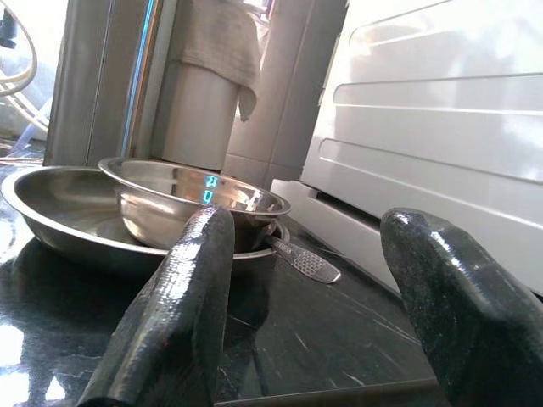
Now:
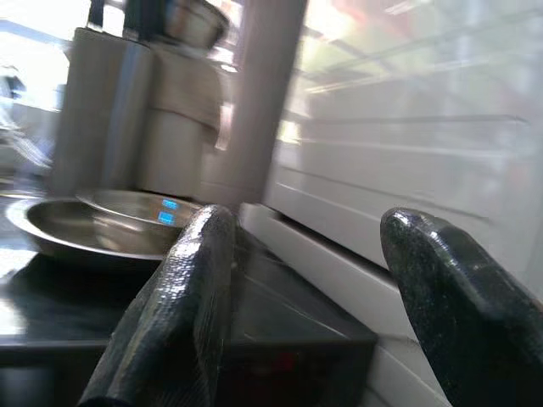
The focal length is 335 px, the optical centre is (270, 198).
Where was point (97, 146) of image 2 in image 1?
[112, 102]
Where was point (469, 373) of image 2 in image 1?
on the gripper
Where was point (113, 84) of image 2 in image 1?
[133, 21]
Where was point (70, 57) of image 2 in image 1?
out of view
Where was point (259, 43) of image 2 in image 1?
out of view
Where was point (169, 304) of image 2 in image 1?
on the gripper
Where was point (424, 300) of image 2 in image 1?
on the gripper
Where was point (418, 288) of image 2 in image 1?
on the gripper
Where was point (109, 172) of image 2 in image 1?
[128, 136]
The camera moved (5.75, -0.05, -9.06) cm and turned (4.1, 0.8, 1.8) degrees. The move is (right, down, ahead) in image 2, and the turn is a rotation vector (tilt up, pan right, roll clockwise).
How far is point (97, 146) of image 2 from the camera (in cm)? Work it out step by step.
In image 1: (112, 102)
Lens distortion: small
Corrected for the turn = (112, 102) rotated by (-4.1, -0.8, -1.8) degrees = (106, 132)
Disparity in y = 132 - 146 = -14 px
Pixels from centre = 132 - 198 = -66 px
Depth = (focal length · move down - pixels from centre · move ahead) / disparity = (335 · (-0.05) - (-66) · (-9.06)) / (-14) = (-16.75 - 597.96) / (-14) = -614.71 / (-14) = 43.9 cm
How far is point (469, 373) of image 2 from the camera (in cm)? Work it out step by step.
In image 1: it moves with the camera, so can't triangulate
Depth by eye ≈ 6.3 cm
